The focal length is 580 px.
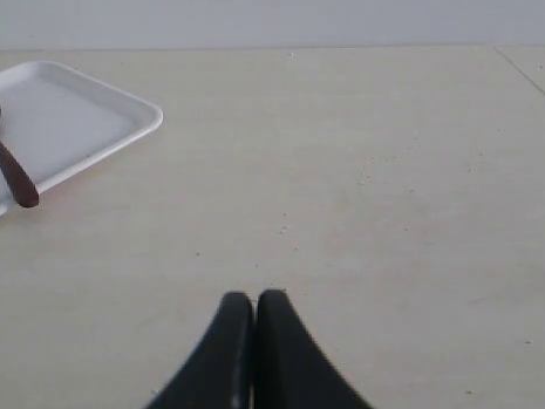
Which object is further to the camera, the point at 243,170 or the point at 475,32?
the point at 475,32

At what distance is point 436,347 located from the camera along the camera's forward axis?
1.098ft

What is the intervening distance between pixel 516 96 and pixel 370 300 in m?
0.34

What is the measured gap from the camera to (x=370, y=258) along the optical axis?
0.39 meters

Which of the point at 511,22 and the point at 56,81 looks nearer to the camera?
the point at 56,81

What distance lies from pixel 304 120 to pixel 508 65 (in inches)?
10.90

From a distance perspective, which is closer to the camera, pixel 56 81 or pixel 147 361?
pixel 147 361

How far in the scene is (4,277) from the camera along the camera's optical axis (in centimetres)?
36.0

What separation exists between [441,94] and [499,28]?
0.558ft

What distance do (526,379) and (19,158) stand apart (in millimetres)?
388

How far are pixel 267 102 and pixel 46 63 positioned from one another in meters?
0.23

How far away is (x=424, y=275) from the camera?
381 mm

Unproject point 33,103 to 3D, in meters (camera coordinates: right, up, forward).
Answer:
(-0.222, 0.094, 0.531)

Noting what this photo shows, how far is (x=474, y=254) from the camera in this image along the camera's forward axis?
0.40m

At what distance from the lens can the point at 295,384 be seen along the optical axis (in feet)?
0.27

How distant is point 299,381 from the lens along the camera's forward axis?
8.4cm

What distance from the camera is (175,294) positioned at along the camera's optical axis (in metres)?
0.36

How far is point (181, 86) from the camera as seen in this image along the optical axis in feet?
1.90

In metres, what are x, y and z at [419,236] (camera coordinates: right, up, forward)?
(0.103, -0.022, 0.411)

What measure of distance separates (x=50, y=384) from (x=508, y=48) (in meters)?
0.63

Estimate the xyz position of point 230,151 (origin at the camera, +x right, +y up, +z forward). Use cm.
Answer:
(-3.6, 4.5, 48.8)

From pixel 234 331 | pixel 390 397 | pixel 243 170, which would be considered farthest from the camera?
pixel 243 170

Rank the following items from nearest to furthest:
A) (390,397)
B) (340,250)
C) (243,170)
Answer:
1. (390,397)
2. (340,250)
3. (243,170)
